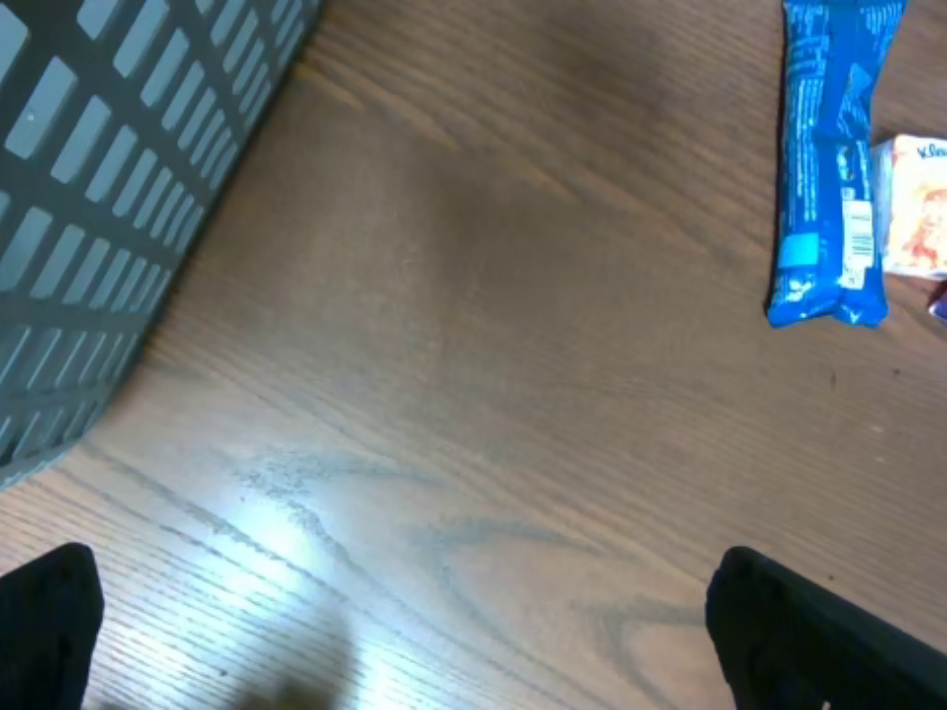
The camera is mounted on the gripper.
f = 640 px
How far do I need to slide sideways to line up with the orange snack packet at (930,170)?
Roughly 0.29m to the right.

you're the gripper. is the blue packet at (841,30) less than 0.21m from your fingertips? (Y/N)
N.

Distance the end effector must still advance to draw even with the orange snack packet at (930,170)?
0.29m forward.

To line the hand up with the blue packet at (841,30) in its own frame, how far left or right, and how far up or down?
Move the gripper 0.25m to the right and 0.08m up.

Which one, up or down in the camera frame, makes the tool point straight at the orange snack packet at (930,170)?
Direction: up.

